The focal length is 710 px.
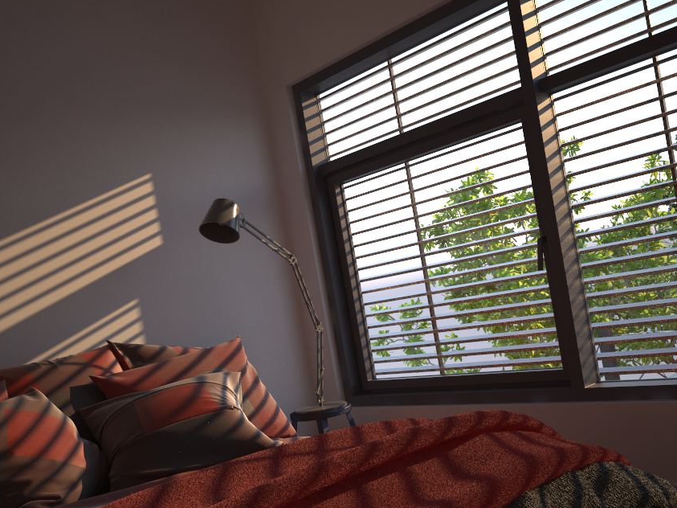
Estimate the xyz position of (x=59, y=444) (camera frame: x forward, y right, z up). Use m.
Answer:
(2.40, -0.96, -0.65)

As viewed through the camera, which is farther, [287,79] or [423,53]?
[287,79]

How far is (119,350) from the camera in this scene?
3255mm

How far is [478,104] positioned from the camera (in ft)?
11.4

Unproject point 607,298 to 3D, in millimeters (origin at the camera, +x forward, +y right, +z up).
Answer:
(3145, 1192, -198)

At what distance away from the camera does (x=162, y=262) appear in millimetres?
3732

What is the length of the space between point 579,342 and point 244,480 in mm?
1864

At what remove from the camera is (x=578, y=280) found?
322 cm

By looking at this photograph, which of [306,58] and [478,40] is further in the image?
[306,58]

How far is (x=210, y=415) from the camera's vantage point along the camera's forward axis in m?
2.54

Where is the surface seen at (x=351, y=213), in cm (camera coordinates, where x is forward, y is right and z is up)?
(423, 8, 24)

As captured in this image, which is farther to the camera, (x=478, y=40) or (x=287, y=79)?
(x=287, y=79)

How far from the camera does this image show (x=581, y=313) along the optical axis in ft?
10.5

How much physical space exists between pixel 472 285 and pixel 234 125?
1.68 m

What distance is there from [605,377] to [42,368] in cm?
245

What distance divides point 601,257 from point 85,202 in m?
2.43

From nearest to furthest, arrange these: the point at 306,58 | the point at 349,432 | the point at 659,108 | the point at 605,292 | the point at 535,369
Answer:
the point at 349,432
the point at 659,108
the point at 605,292
the point at 535,369
the point at 306,58

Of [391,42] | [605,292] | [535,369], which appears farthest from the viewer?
[391,42]

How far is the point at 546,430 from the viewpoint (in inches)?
91.3

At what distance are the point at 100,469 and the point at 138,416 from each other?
0.22 m

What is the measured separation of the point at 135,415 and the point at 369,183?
6.71 ft

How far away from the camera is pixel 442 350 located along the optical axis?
381 cm

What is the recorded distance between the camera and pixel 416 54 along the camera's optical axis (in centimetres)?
382
